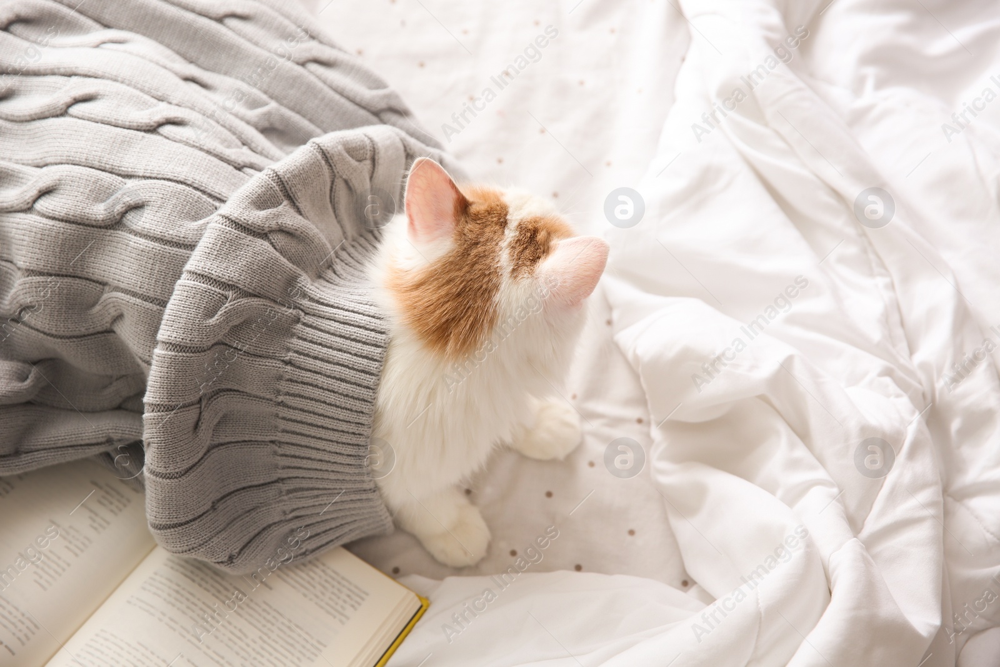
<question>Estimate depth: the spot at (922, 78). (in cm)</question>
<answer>Around 51.0 cm</answer>
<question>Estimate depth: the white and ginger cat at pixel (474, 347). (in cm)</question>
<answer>Around 34.4 cm</answer>
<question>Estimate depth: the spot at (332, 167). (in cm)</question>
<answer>Around 38.3 cm</answer>
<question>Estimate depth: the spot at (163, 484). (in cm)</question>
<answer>Around 35.0 cm</answer>
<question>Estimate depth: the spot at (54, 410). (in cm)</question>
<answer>Around 41.4 cm</answer>
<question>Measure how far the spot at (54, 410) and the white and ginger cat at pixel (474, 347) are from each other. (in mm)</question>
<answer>Around 264 mm</answer>
